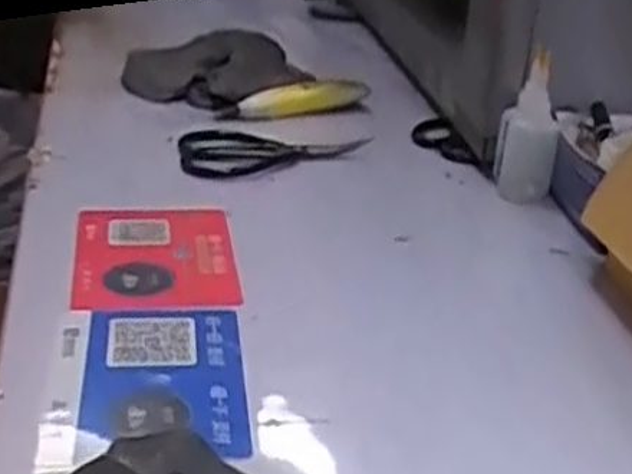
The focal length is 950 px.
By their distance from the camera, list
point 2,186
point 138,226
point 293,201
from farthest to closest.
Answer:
1. point 2,186
2. point 293,201
3. point 138,226

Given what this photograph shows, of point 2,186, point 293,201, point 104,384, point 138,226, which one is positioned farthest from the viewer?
point 2,186

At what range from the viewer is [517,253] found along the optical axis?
0.845 m

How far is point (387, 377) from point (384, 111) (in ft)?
0.860

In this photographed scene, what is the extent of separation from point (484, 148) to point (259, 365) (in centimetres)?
28.5

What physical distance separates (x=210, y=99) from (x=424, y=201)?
223 millimetres

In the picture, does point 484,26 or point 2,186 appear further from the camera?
point 2,186

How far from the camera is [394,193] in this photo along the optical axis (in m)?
0.875

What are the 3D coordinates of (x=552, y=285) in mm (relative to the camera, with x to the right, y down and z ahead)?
(210, 43, 835)

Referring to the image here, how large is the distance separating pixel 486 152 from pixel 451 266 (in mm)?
107

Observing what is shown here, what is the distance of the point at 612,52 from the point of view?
818 millimetres

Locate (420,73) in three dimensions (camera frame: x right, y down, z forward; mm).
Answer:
(122, -190, 1107)

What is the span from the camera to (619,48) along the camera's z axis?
0.818 meters

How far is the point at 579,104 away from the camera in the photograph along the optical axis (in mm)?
831

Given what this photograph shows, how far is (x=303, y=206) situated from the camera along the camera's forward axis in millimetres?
869

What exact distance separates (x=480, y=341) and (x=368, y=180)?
0.182 m

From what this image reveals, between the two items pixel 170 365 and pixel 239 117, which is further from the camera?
pixel 239 117

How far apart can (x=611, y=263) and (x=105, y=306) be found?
381 mm

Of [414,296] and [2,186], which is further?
[2,186]

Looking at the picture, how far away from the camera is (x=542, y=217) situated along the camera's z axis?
84.6cm

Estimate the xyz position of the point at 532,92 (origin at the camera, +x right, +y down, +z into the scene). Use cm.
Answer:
(18.5, -12.4, 80.7)

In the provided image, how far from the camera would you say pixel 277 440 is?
0.529 metres

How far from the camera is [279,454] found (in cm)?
52.2
